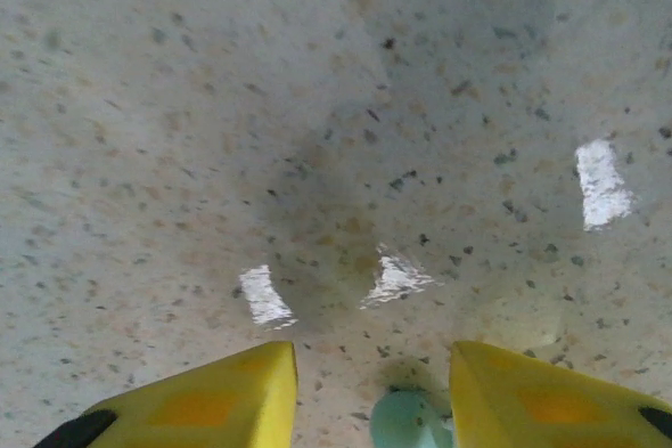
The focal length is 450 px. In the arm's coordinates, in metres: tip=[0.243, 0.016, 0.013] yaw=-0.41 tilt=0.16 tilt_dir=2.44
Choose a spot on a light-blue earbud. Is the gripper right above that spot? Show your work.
Light-blue earbud: at (408, 431)
Spot straight below the gripper: (375, 350)
Gap right in the image: about 0.008 m
Gap up in the image: about -0.013 m
Image right, in the arm's axes = (cos(yaw), sin(yaw)) = (cos(-0.41), sin(-0.41)) = (0.917, -0.399)
Image up, in the arm's axes = (-sin(yaw), cos(yaw)) = (0.399, 0.917)
Move = gap right * image right + gap up * image up = 0.008 * (0.917, -0.399) + (-0.013) * (0.399, 0.917) = (0.002, -0.015) m
Goal = tip + move = (0.243, 0.016) + (0.002, -0.015) = (0.245, 0.001) m
Length of the move = sqrt(0.002^2 + (-0.015)^2) = 0.015 m
Lined up (within 0.02 m)? 0.015 < 0.02, so yes
